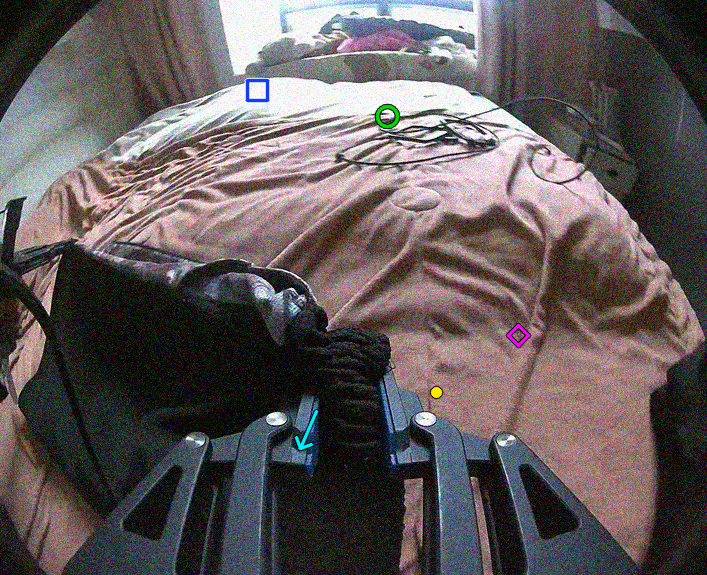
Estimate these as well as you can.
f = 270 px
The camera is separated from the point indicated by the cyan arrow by 71 millimeters.
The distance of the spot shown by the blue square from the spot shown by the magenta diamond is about 936 millimeters.
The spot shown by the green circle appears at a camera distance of 477 millimeters.
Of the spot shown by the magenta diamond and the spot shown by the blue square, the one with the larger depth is the spot shown by the blue square.
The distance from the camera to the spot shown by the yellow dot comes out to 171 millimeters.
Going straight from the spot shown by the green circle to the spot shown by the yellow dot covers 538 millimeters.
